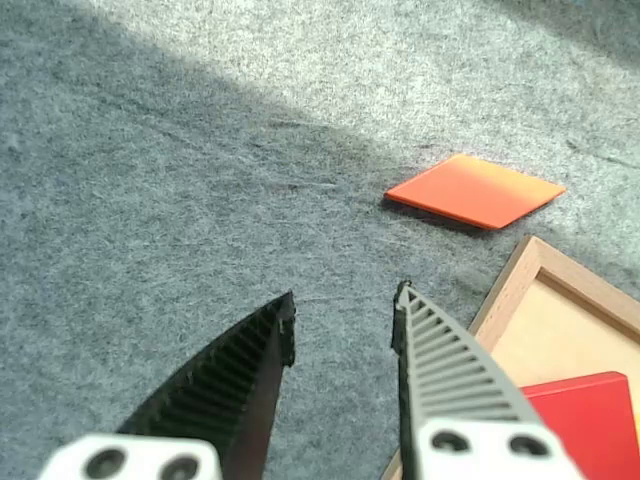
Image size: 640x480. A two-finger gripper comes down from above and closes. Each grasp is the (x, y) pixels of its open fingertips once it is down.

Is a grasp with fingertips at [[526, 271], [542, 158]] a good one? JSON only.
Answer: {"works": false, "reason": "blocked"}

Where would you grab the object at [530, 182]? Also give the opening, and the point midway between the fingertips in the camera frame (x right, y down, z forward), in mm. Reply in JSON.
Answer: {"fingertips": [[454, 249], [486, 139]], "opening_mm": 49, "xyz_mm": [63, -20, 189]}

